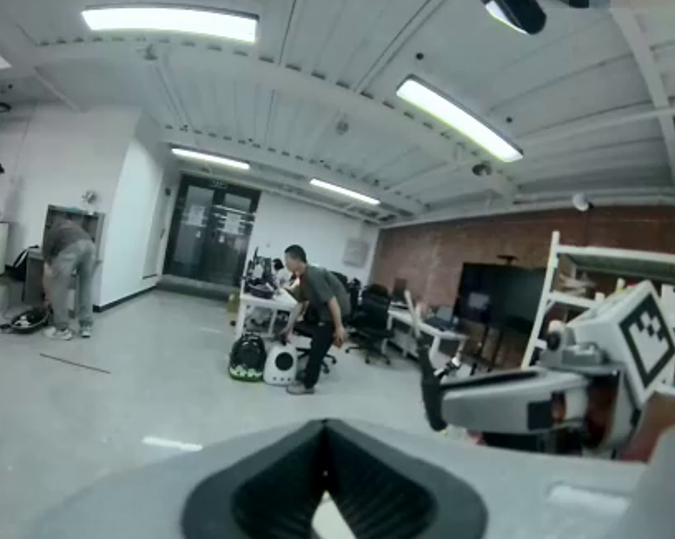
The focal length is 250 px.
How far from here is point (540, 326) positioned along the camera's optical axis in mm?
1904

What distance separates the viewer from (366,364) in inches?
132.22

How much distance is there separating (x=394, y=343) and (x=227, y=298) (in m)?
3.540

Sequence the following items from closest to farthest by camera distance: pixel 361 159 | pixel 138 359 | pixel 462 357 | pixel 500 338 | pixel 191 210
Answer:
pixel 138 359 → pixel 500 338 → pixel 462 357 → pixel 361 159 → pixel 191 210

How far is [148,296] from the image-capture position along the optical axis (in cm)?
380.6

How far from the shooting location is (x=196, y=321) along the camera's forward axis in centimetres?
330.8

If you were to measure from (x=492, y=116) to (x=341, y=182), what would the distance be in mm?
2701

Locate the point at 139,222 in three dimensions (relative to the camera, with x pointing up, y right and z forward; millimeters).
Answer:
(827, -3101, 3269)

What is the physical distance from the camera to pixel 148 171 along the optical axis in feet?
10.393

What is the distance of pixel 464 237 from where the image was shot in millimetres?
3946

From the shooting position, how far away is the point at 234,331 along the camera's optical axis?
11.039 ft

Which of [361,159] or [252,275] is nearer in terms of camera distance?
[252,275]

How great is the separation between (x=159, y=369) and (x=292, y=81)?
2856 mm

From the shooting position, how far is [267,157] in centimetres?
384.3

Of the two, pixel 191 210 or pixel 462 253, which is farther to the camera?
pixel 191 210

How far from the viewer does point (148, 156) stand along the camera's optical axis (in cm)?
303.2

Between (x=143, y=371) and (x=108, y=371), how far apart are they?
293 millimetres

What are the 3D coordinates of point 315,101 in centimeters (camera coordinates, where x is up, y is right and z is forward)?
(161.6, -18.5, 218.5)

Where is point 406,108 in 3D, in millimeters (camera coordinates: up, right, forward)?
(1629, 706, 2307)

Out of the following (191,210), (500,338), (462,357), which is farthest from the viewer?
(191,210)

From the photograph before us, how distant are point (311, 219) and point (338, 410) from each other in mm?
3967

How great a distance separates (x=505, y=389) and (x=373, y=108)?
275.5 cm

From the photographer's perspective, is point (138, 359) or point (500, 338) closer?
point (138, 359)
